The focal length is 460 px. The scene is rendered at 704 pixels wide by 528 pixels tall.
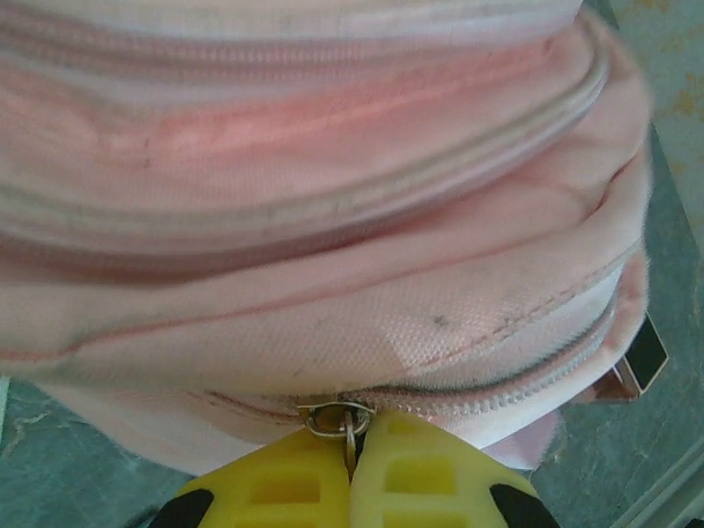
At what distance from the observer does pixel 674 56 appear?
541 mm

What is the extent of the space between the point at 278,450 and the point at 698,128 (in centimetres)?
65.1

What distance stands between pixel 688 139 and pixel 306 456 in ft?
2.133

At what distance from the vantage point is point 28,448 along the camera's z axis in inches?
8.06

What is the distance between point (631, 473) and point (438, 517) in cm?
44.5

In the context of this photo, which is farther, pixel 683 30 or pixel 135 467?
pixel 683 30

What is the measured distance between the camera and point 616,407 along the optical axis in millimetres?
409

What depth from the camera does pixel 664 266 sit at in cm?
49.7

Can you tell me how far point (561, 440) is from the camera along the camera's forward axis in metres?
0.366

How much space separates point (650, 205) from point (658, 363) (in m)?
0.271

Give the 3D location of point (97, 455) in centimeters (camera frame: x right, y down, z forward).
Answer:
(-12.3, 9.3, 21.7)

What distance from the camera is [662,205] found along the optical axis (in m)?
0.526

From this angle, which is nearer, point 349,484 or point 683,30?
point 349,484

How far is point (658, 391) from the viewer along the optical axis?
0.445 m

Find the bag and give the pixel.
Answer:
[330, 220]

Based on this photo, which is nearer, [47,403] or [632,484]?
[47,403]

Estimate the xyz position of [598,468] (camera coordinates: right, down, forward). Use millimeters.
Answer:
(208, 173, 381)

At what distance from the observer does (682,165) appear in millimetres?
554
